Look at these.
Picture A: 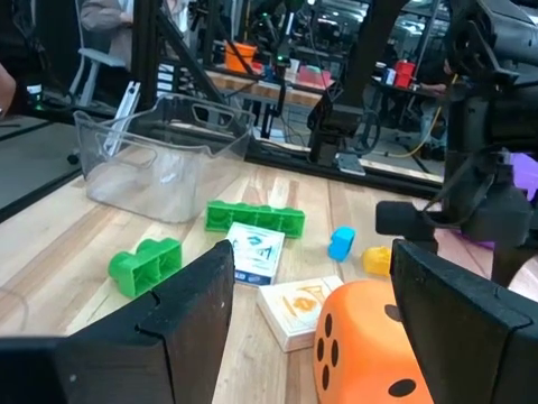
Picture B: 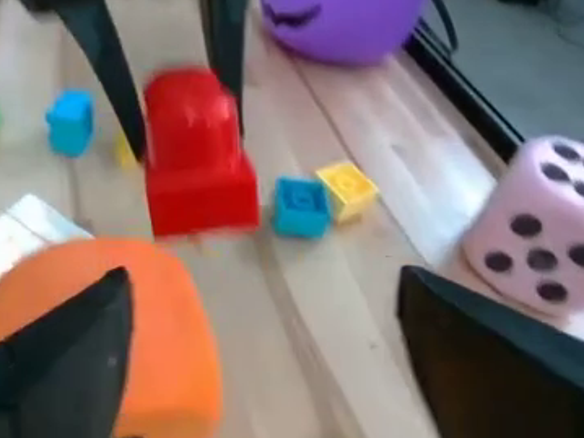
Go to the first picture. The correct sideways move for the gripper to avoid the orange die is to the left.
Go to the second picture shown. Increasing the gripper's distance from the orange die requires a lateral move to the right.
